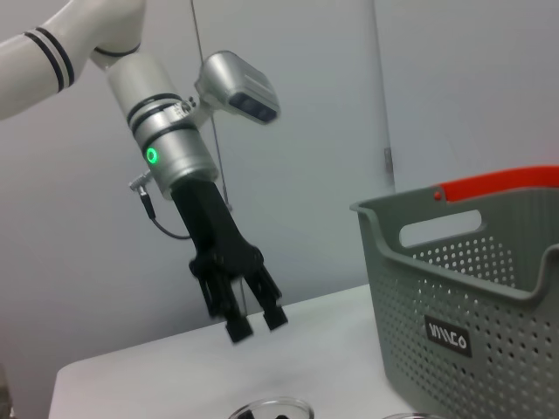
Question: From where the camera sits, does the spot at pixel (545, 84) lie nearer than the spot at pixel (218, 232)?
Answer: nope

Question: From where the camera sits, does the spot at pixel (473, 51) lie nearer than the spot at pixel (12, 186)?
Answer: yep

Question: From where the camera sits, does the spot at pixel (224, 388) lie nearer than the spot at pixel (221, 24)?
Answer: yep

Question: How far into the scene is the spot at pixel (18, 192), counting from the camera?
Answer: 85.4 centimeters

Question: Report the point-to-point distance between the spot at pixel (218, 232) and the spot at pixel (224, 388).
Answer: 23.1 centimeters

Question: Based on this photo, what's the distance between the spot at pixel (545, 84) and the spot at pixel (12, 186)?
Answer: 78.0 centimeters

